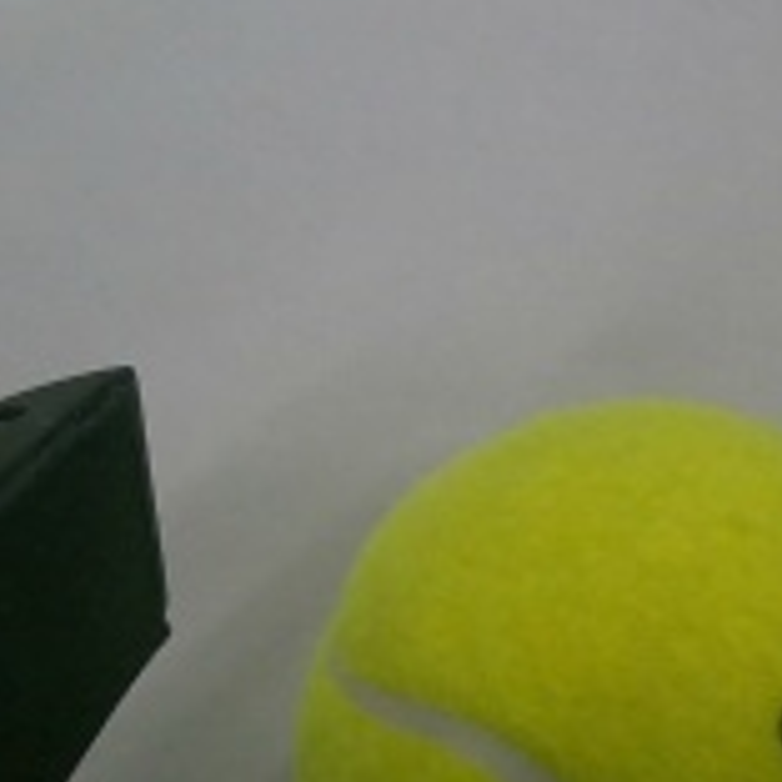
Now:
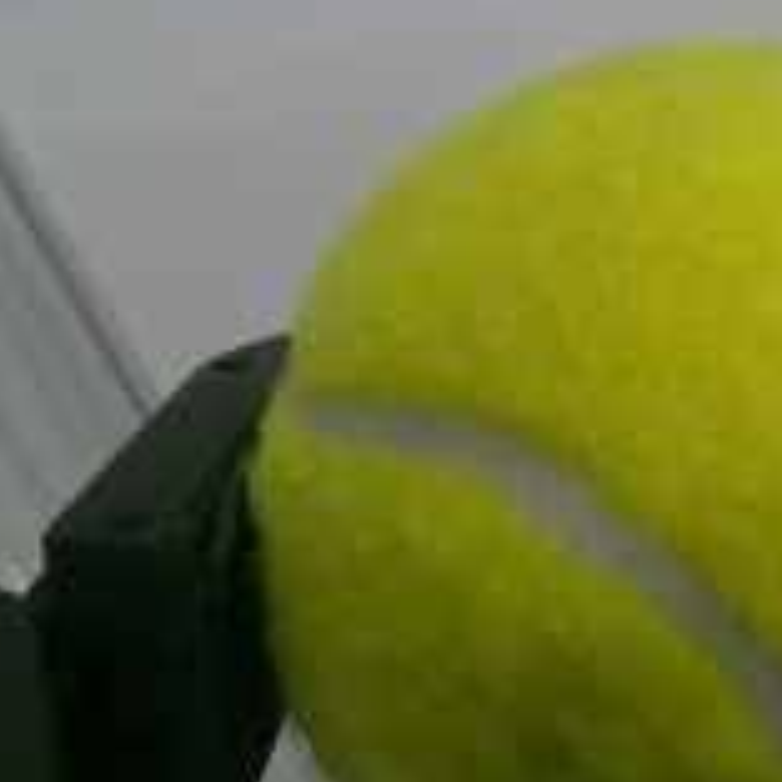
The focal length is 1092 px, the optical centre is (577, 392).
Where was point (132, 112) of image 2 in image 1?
out of view
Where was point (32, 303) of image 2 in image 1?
out of view
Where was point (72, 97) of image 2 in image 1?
out of view
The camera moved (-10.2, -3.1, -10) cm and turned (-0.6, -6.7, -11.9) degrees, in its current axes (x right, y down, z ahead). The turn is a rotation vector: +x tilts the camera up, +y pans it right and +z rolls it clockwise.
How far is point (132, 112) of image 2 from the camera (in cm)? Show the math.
In image 1: out of view, so can't triangulate
Depth ≈ 23.5 cm
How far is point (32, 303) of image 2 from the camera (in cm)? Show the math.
In image 1: out of view, so can't triangulate
Depth ≈ 21.6 cm
